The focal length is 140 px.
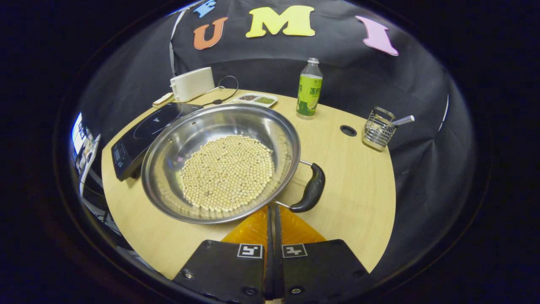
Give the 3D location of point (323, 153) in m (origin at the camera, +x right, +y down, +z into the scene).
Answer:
(0.111, -0.003, 0.274)

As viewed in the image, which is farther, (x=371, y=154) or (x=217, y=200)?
(x=371, y=154)

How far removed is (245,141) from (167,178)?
6.61 inches

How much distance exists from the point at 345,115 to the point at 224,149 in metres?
0.42

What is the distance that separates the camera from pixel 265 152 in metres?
0.24

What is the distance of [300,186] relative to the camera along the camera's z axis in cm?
22.0

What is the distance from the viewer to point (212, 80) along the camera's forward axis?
0.55m

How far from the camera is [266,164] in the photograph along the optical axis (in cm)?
22.3

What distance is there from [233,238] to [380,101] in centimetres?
69.2

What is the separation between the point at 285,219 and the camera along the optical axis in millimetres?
114

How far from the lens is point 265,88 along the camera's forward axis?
23.88 inches

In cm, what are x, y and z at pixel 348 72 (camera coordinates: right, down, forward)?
(31.8, -38.5, 39.1)

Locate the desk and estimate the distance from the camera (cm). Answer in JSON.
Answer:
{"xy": [354, 185], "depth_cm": 21.5}

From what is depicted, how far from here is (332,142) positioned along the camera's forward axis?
0.30 metres

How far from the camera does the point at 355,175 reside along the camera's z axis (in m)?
0.23

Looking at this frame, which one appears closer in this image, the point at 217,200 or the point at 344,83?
the point at 217,200

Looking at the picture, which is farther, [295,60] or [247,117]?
[295,60]

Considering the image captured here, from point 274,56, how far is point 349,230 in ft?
2.38
